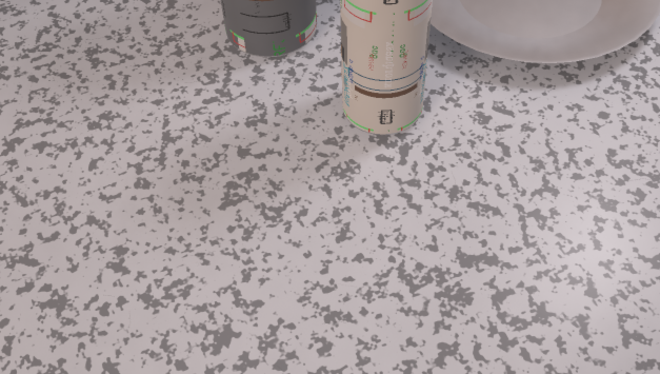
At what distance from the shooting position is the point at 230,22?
1.864 feet

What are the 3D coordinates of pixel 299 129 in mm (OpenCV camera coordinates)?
(-20, -38, 540)

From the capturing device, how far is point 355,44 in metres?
0.48

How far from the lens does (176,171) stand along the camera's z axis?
521mm

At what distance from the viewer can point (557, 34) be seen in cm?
58.3

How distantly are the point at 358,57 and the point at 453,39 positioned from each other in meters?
0.10

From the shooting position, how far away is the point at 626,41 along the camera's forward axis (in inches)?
21.86

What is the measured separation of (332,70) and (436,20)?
8.0cm

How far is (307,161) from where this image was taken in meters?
0.52

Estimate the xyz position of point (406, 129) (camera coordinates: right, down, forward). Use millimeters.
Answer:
(49, -37, 531)

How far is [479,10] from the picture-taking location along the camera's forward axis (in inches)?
23.66

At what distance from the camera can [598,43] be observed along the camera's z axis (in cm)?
56.0
